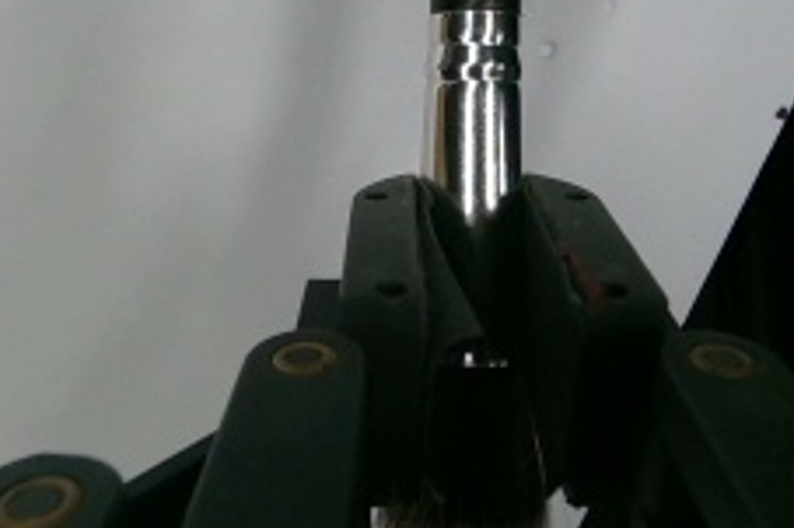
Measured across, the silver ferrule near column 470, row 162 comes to 1.0 cm.
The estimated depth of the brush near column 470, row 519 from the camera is 8.5 cm.
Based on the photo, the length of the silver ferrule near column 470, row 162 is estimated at 2.4 cm.
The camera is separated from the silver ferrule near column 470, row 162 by 8.5 cm.
